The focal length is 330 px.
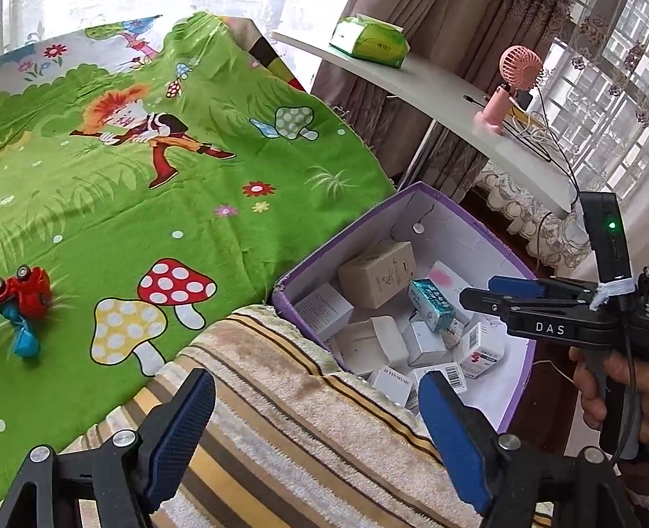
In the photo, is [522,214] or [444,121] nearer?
[444,121]

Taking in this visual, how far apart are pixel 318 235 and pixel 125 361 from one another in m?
0.21

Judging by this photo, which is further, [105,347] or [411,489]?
[105,347]

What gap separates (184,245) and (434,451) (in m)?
0.25

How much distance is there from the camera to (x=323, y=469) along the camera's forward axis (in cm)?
12.1

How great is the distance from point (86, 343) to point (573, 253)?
184.1 cm

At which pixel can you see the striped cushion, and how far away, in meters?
[300,428], 0.137 meters

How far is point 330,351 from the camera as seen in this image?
343 mm

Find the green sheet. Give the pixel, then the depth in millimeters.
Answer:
(110, 216), 266 millimeters

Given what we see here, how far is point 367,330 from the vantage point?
1.233ft

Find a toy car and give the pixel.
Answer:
[22, 290]

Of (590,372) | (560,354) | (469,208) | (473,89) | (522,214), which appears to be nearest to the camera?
(590,372)

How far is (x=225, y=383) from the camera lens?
15.3cm

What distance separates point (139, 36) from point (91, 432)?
662mm

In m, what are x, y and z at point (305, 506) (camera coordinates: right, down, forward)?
(-0.007, 0.097, 0.105)

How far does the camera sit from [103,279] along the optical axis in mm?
224

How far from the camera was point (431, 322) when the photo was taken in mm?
384

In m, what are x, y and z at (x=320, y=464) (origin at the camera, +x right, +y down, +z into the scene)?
(-0.001, 0.087, 0.123)

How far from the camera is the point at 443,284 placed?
1.450ft

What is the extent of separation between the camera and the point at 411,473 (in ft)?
0.42
